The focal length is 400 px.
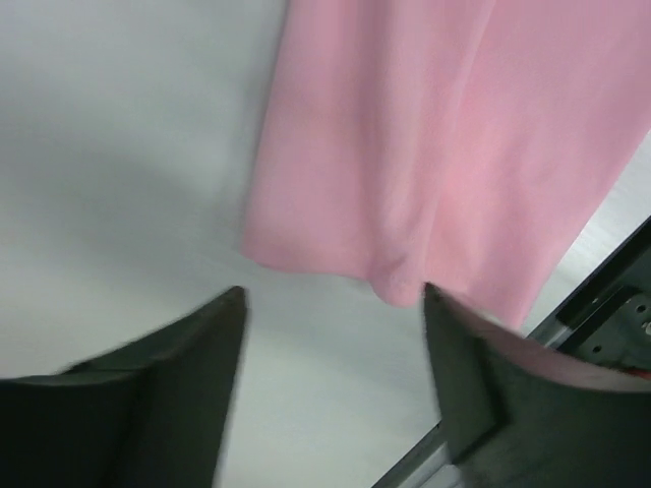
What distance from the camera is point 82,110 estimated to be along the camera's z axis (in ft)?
0.621

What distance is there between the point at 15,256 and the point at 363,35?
8.74 inches

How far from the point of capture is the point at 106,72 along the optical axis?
0.183 m

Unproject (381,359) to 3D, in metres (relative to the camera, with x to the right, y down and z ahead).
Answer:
(0.036, 0.081, 0.280)

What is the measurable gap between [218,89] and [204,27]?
1.05 inches

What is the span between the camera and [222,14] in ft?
0.579

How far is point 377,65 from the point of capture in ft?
0.630

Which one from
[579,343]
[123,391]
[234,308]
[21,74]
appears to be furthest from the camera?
[579,343]

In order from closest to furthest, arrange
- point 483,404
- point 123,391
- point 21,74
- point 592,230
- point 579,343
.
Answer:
point 123,391 < point 483,404 < point 21,74 < point 592,230 < point 579,343

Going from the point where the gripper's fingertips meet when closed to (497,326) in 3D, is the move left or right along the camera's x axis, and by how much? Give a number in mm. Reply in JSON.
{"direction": "right", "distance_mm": 42}

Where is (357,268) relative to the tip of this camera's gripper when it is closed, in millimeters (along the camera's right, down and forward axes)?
(15, -4, 95)

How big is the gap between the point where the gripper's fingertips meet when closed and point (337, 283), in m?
0.099

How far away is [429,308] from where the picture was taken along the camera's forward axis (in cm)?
13.5

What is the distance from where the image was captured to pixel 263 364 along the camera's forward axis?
272 millimetres

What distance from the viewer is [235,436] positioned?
0.303 meters

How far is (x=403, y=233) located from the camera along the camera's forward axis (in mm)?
230

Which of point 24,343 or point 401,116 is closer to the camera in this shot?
point 401,116

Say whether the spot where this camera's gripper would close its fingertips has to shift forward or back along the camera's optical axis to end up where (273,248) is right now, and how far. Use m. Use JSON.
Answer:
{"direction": "forward", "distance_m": 0.083}

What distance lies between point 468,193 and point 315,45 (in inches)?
4.55

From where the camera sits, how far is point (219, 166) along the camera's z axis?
0.681 ft

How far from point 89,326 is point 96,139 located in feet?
0.393

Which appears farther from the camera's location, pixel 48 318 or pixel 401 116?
pixel 48 318

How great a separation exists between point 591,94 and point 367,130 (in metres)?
0.120

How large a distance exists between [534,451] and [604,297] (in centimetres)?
25.9

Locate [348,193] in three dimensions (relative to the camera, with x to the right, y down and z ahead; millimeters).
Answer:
(10, -28, 221)

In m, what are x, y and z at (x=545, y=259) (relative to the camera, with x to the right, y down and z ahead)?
(0.138, 0.010, 0.253)

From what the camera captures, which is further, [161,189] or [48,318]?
[48,318]
